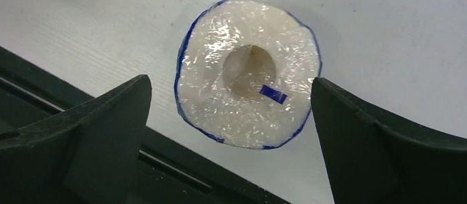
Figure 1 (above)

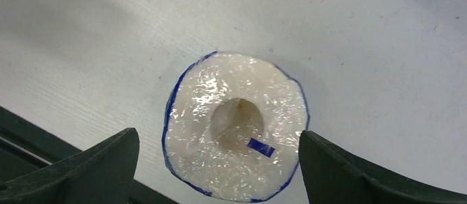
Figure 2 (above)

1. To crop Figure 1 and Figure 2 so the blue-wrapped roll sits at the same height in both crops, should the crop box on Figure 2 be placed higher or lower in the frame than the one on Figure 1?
lower
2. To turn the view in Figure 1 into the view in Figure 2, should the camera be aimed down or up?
up
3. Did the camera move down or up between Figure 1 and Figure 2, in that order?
up
